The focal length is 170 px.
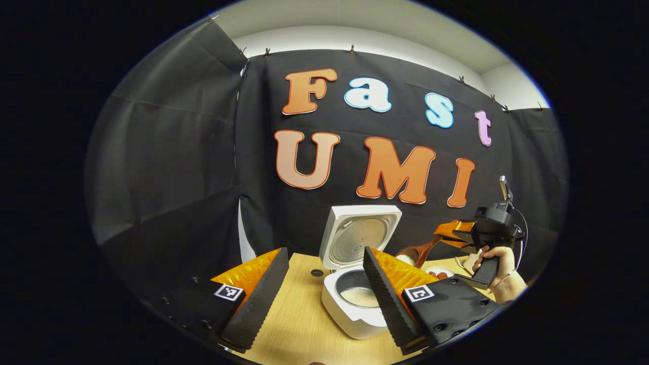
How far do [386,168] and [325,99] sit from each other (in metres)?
0.48

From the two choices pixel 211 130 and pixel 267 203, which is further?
pixel 267 203

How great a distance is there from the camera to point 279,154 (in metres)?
0.79

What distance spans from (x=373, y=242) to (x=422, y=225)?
0.43 meters

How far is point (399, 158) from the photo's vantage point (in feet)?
2.23

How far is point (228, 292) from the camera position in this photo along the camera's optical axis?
5.7cm

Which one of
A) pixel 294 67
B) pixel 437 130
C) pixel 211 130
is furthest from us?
pixel 294 67

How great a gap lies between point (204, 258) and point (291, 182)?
2.059 feet

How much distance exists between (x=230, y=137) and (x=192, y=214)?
0.50m

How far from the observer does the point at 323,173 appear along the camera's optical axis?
0.76 meters

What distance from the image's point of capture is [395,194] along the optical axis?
2.337 ft

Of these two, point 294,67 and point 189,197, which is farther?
point 294,67

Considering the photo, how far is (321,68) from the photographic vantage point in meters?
0.66

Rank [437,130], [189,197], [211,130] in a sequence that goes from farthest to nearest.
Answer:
[437,130] → [211,130] → [189,197]

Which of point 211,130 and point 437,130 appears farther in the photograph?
point 437,130

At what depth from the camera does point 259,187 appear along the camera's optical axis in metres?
0.87

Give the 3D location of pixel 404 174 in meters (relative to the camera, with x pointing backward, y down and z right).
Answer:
(-0.686, -0.054, 0.374)

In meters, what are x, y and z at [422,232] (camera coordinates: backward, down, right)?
(-0.719, 0.292, 0.526)

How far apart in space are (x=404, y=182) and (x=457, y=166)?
334 millimetres

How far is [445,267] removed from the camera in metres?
0.58

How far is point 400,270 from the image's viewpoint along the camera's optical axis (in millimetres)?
93

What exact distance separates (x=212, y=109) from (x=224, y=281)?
80.4cm

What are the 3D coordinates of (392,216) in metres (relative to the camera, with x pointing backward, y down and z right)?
(-0.448, 0.109, 0.205)
